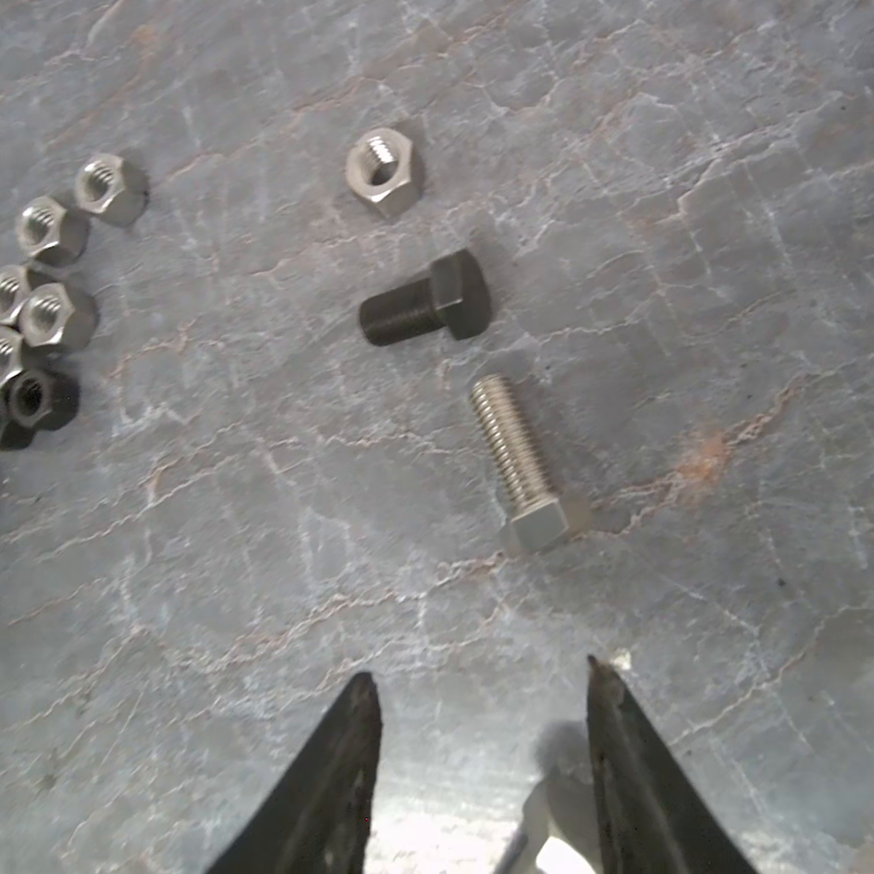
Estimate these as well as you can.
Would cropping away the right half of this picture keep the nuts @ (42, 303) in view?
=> yes
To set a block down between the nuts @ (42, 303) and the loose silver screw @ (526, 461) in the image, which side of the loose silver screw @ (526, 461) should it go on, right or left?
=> left
